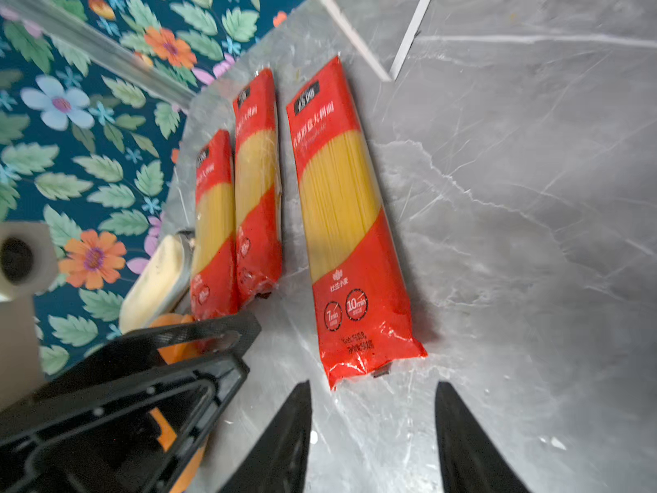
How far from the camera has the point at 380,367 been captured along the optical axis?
19.2cm

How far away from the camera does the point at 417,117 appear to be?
8.87 inches

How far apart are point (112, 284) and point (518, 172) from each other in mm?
728

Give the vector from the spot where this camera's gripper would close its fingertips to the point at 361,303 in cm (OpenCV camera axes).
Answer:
(1.1, -1.0, 9.8)

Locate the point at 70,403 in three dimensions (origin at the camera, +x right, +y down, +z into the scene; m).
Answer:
(-0.091, 0.052, 0.117)

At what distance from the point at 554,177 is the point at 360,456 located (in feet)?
0.718

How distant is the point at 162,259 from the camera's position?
1.406 feet

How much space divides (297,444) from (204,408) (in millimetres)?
67

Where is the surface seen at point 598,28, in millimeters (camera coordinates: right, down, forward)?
(167, -127, 142)

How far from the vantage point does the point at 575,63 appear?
0.148 metres

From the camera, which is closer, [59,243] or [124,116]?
[59,243]

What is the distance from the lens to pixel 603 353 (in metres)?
0.118

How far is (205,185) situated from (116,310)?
0.380 metres

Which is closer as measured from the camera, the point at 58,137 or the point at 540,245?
the point at 540,245

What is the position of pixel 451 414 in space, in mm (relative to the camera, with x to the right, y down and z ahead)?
(36, 46, 77)

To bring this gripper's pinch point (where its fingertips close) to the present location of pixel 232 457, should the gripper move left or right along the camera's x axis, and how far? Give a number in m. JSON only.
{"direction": "left", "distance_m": 0.041}

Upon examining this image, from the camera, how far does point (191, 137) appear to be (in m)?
0.618

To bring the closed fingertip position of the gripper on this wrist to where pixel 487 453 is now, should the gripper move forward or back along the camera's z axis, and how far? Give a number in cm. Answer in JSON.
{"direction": "back", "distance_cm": 3.2}

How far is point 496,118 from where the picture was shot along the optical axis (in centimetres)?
17.8

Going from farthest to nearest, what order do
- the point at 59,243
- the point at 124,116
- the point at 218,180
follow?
the point at 124,116 → the point at 59,243 → the point at 218,180

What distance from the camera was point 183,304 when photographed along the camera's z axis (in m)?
0.458

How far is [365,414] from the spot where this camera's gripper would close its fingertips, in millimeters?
131

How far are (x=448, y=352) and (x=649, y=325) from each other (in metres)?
0.100

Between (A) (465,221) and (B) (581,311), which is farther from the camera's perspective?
(A) (465,221)

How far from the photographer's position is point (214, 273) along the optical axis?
0.345 m

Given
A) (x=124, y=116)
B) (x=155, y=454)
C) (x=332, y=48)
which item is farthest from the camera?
(x=124, y=116)
